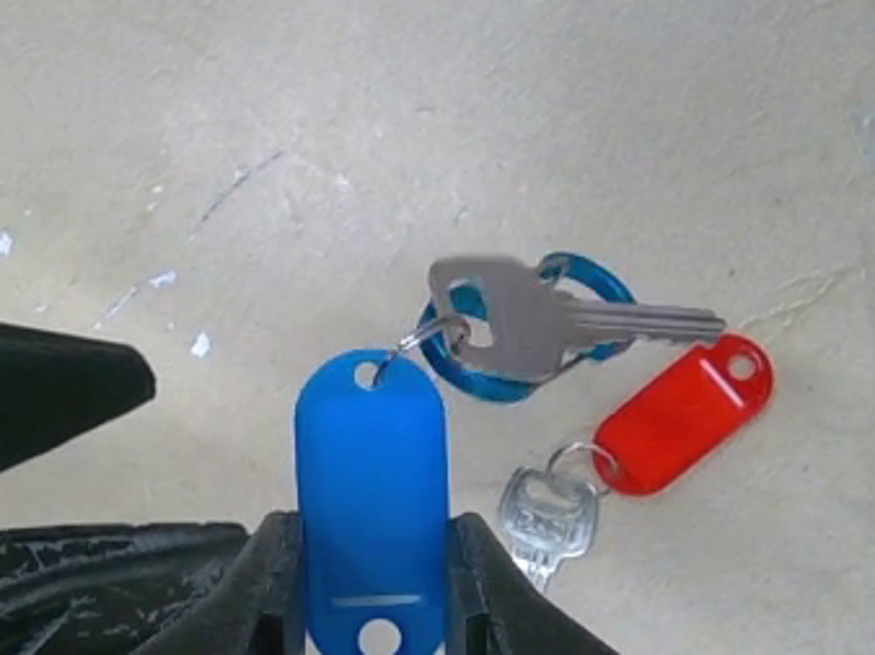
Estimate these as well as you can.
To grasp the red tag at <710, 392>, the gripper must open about 0.8 inches.
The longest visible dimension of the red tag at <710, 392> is 1.9 inches.
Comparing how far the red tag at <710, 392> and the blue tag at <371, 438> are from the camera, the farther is the red tag.
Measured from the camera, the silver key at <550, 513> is 10.3 inches away.
